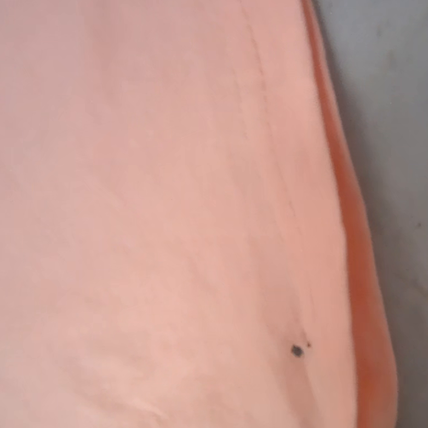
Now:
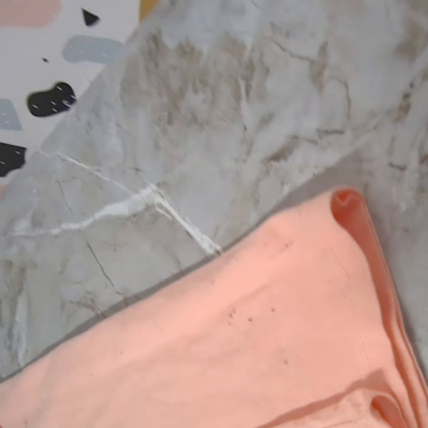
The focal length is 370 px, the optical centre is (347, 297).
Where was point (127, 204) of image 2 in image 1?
out of view
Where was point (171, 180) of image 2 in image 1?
out of view
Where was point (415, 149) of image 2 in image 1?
out of view
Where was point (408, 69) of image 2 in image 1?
out of view
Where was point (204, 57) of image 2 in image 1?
out of view
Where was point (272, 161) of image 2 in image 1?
out of view
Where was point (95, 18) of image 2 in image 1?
out of view
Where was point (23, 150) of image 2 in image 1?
out of view
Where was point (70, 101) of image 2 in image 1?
out of view
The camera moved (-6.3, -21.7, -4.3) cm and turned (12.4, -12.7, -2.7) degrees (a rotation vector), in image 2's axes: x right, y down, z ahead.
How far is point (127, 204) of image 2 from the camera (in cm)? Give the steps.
Same point in image 1: out of view, so can't triangulate
Estimated depth ≈ 26.5 cm
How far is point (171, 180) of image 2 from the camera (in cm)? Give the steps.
Same point in image 1: out of view, so can't triangulate
Estimated depth ≈ 24.0 cm
